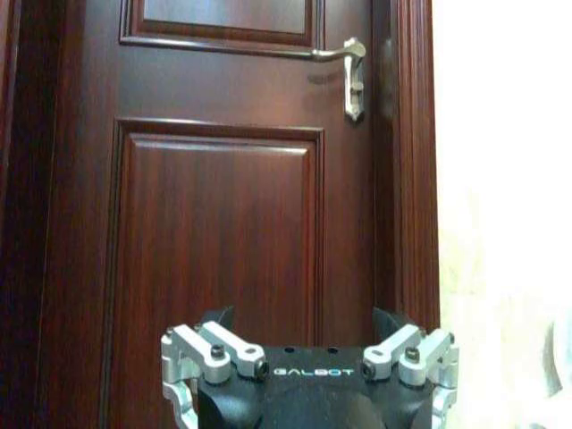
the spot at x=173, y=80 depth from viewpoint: 62.9 cm
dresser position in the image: dresser not found
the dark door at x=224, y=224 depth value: 61.7 cm
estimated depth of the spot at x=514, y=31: 59.9 cm
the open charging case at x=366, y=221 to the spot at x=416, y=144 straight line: not in this picture
